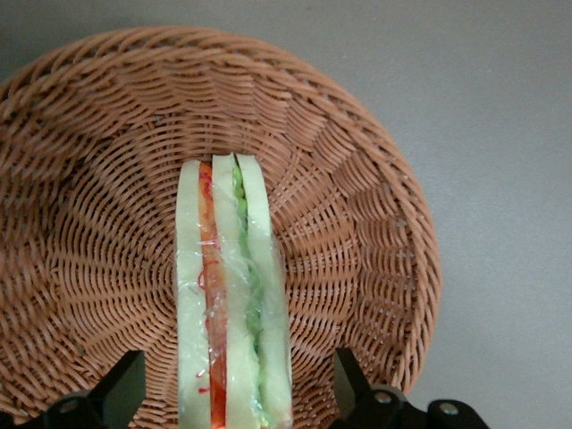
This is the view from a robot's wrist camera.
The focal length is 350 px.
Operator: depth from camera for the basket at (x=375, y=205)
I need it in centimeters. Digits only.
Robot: 20.6
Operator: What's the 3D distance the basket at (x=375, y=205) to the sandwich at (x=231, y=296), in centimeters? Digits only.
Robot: 10.2
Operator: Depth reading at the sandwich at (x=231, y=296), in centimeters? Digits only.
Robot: 15.5
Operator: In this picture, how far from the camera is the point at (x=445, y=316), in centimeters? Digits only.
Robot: 26.6
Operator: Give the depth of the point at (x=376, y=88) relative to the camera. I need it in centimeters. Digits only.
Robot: 22.7
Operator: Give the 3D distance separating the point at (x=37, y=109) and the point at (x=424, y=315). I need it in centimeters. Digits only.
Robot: 24.5
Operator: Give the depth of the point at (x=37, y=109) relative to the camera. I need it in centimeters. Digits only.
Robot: 18.4
